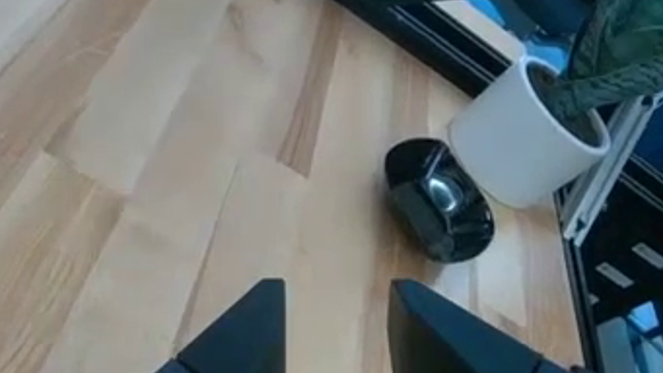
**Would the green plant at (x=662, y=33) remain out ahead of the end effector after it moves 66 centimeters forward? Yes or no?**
no

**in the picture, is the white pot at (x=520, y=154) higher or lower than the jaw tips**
higher

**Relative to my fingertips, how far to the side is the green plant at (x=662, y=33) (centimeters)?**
22.3 centimeters right

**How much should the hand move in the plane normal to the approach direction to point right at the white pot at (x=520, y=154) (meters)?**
0.161 meters right; 0.068 meters down

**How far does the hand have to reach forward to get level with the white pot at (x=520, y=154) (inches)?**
approx. 13.7 inches

